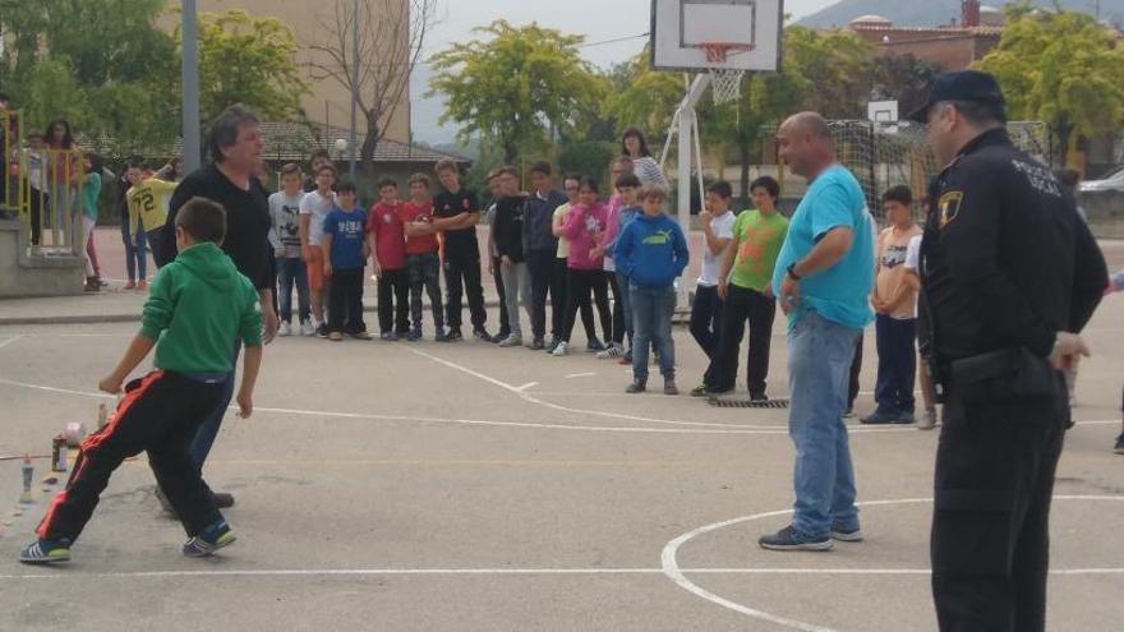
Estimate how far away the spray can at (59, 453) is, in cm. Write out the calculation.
Edges: (60, 434), (58, 473)
True size ≈ 22.4 cm
Size in pixels = √((60 - 58)² + (473 - 434)²) = 39 px
Focal length ≈ 1640 px
Depth = focal length × true size / size in pixels = 1640 × 22.4 / 39 = 941.9 cm
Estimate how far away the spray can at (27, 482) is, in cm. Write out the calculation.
Edges: (27, 455), (26, 503)
True size ≈ 25.7 cm
Size in pixels = √((27 - 26)² + (503 - 455)²) = 48 px
Depth = focal length × true size / size in pixels = 1640 × 25.7 / 48 = 878.1 cm
